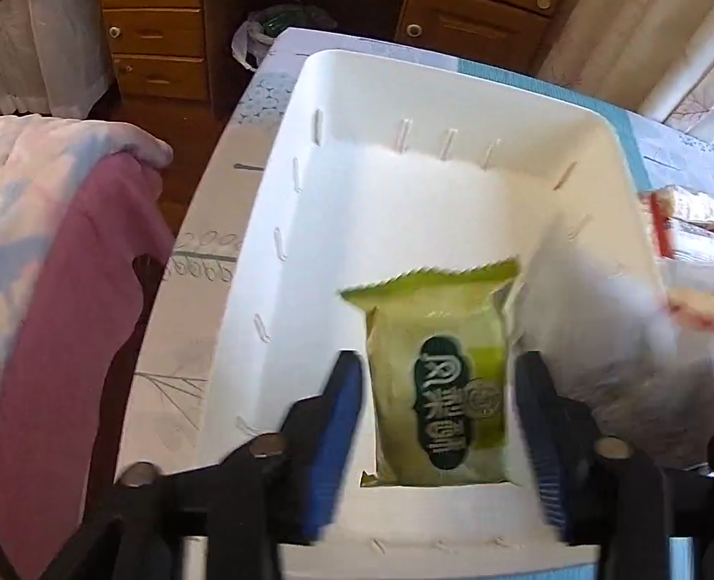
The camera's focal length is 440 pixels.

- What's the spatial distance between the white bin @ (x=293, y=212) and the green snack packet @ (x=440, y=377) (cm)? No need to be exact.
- Roughly 24 cm
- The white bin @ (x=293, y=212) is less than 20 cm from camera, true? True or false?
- False
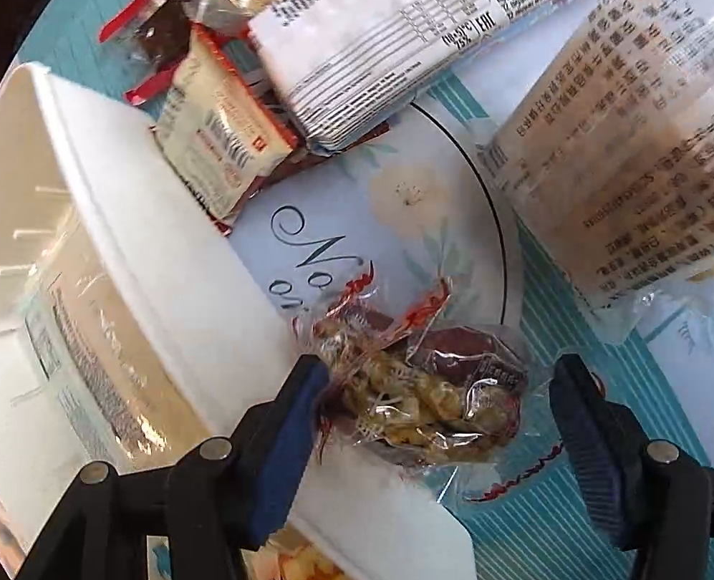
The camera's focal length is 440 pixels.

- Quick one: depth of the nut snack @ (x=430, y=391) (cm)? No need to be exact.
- Roughly 10 cm
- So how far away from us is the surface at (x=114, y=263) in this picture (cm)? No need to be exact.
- Roughly 13 cm
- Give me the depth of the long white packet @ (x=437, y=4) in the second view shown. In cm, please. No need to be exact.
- Roughly 12 cm
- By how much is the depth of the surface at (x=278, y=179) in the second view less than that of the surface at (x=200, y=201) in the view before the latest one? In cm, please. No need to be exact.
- 13 cm
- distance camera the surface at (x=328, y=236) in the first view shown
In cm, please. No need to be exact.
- Roughly 32 cm
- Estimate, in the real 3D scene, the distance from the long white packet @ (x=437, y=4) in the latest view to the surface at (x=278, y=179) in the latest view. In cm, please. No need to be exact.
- Roughly 10 cm
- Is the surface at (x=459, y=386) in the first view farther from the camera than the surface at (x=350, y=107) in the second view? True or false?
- False
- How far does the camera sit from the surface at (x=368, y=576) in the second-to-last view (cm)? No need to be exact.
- Roughly 15 cm
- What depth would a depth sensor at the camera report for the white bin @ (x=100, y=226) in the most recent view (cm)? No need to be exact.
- Roughly 13 cm
